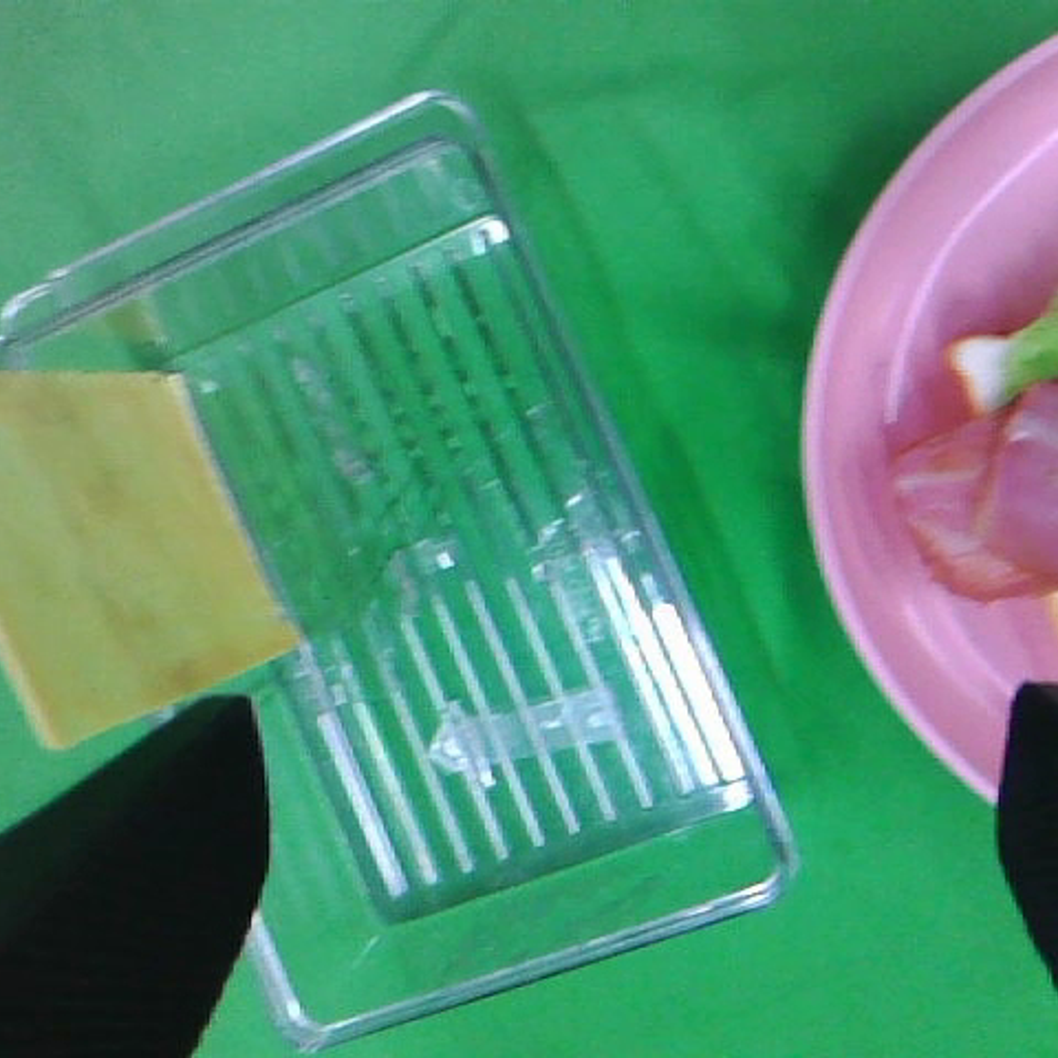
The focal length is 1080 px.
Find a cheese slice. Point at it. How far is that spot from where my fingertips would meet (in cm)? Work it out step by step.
Where the fingertips would meet: pixel (629, 766), depth ≈ 12.1 cm
Cheese slice: pixel (78, 494), depth ≈ 26.8 cm
Ahead = object depth - fingertip depth = 26.8 - 12.1 = 14.7 cm
Right of the fingertips ≈ -13.5 cm
Down from the fingertips ≈ -2.8 cm
Total distance = sqrt(ahead^2 + right^2 + down^2) = sqrt(14.7^2 + (-13.5)^2 + (-2.8)^2) = 20.2 cm
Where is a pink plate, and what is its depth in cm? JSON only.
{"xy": [1039, 166], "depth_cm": 26.1}
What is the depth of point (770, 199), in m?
0.282
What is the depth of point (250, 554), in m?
0.309
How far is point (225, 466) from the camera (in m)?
0.310
